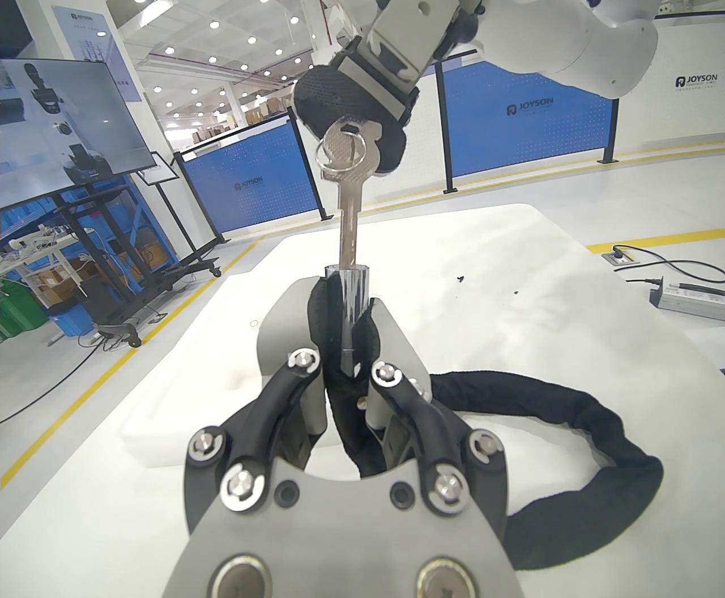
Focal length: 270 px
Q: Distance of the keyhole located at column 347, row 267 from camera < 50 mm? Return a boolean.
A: false
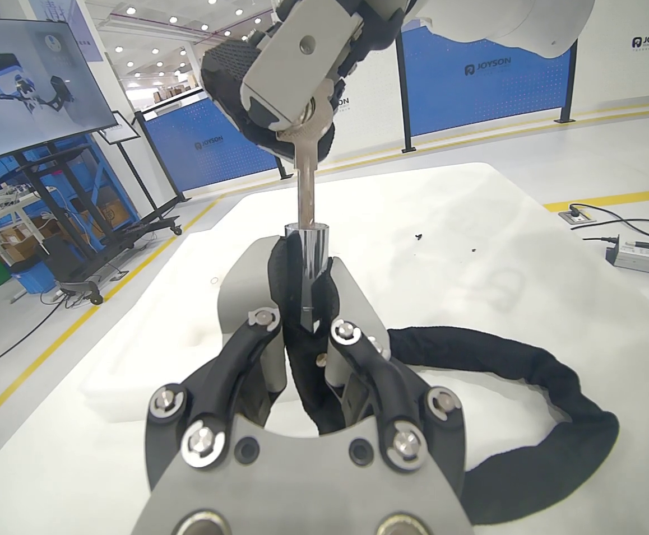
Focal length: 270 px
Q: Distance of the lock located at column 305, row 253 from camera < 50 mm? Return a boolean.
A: false
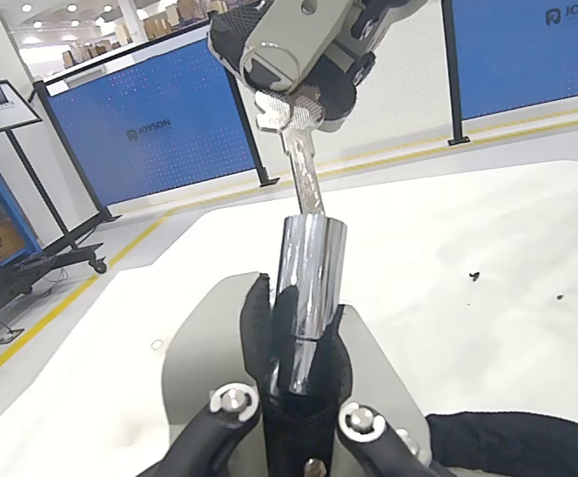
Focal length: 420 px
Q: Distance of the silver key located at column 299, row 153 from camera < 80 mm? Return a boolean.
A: false
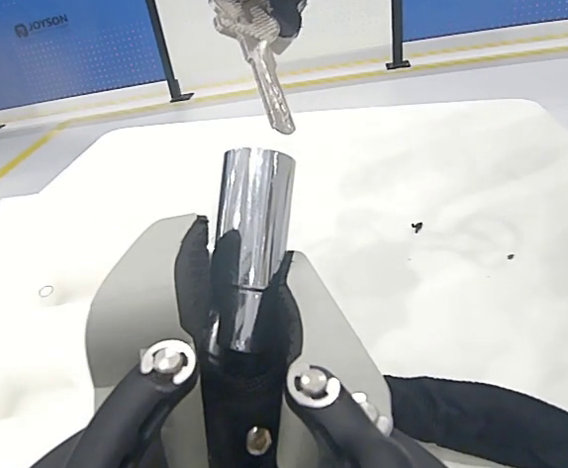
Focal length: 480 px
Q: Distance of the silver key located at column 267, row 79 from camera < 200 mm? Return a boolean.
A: true
